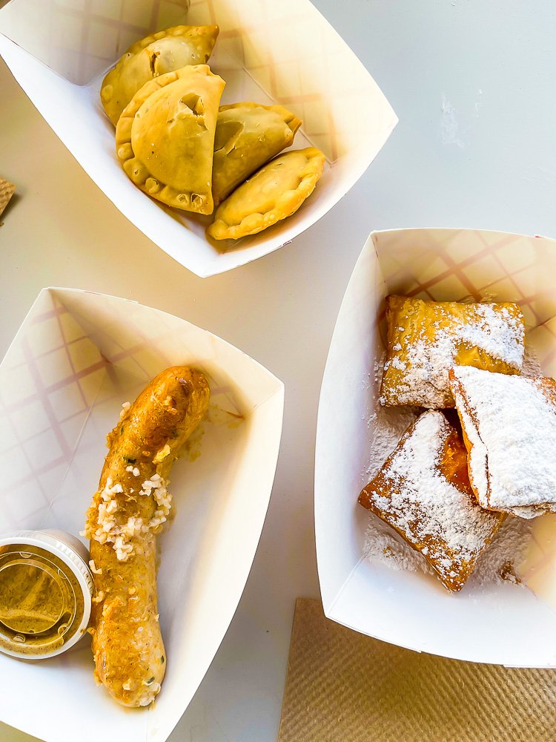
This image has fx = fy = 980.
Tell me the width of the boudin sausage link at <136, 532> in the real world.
roughly 0.035 m
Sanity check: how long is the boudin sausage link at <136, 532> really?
roughly 0.168 m
